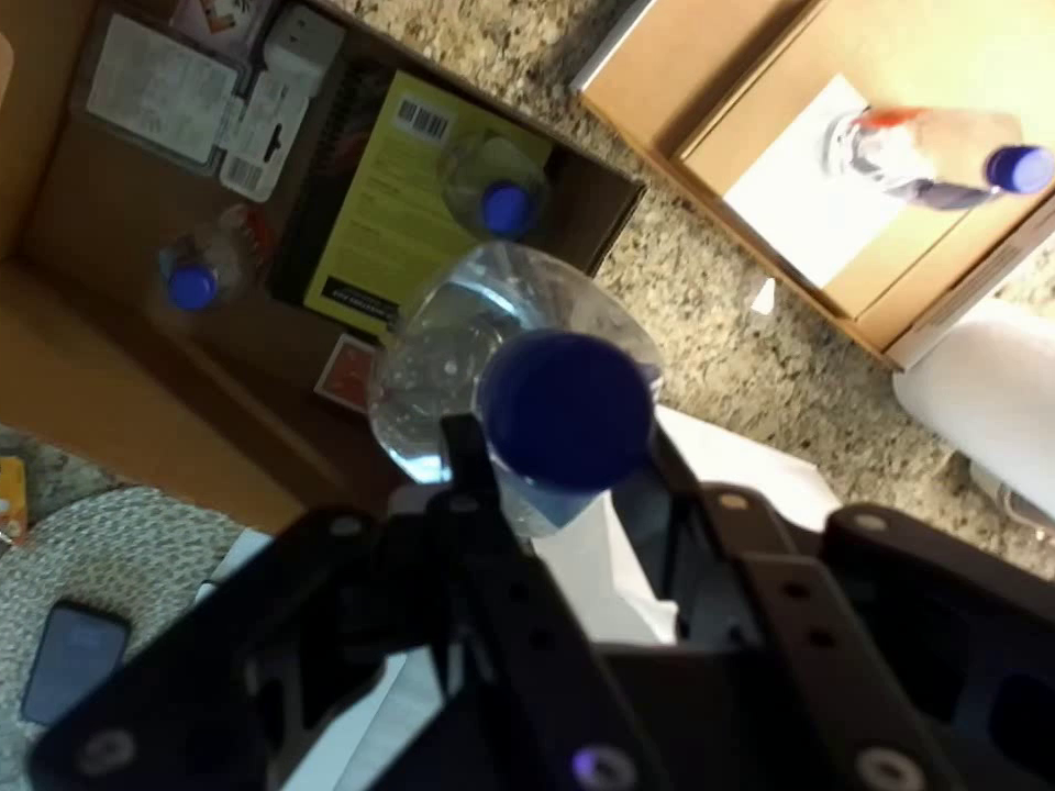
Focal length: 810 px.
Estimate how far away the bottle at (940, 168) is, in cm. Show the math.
Actual size ≈ 7.1 cm
Edges: (940, 108), (940, 209)
Size in the image = 209 - 108 = 101 px
Depth = focal length × actual size / size in the image = 810 × 7.1 / 101 = 56.9 cm
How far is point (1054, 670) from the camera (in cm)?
9.5
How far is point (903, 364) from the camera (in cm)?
74.8
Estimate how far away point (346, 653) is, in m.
0.12
